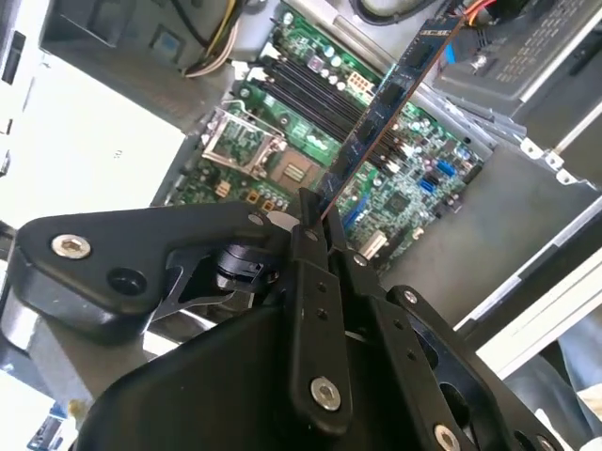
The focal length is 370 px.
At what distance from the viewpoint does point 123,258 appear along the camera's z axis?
0.076 m

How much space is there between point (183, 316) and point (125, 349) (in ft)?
0.739

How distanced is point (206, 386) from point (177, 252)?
0.115 ft

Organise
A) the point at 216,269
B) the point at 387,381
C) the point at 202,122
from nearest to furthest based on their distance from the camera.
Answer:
the point at 387,381 → the point at 216,269 → the point at 202,122

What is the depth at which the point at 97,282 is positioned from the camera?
0.067 m

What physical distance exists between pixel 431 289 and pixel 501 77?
7.72 inches

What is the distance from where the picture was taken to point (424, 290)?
36.6 centimetres

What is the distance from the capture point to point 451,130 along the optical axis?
0.367 metres

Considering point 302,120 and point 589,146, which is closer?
point 589,146

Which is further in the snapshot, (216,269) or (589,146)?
(589,146)

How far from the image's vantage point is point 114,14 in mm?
186

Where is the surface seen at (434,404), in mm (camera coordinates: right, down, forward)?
(25, 34, 69)

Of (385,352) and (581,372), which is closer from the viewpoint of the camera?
(385,352)

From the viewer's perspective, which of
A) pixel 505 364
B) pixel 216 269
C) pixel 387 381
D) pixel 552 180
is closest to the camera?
pixel 387 381

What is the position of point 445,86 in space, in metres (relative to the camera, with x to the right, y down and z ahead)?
(0.127, -0.121, 0.323)

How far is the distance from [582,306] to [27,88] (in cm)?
64.6

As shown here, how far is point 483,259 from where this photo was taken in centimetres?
32.0

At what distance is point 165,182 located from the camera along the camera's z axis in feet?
0.810

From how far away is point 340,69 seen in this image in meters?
0.330

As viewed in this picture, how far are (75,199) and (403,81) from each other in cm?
20.3

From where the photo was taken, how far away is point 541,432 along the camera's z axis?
8.1cm

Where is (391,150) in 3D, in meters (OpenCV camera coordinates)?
(0.087, -0.071, 0.355)

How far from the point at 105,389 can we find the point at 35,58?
194 millimetres
